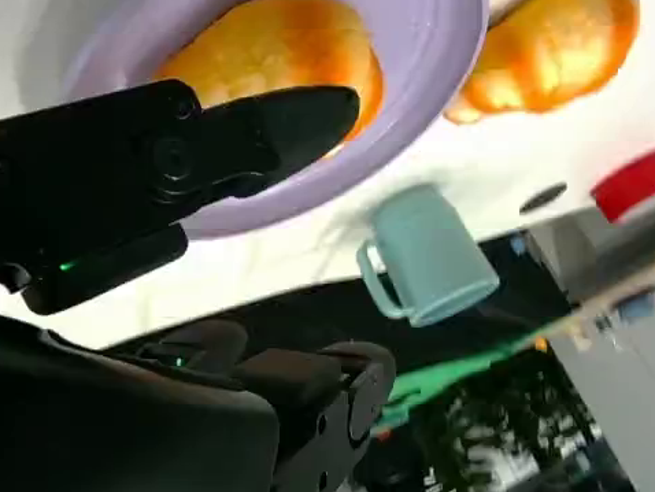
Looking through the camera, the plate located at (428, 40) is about 0.26 metres away.
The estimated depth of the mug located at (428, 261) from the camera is 0.42 metres.
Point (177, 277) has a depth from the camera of 0.40 metres.
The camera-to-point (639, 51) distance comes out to 0.40 metres.
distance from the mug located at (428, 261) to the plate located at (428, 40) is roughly 0.19 metres
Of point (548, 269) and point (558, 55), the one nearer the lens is point (558, 55).
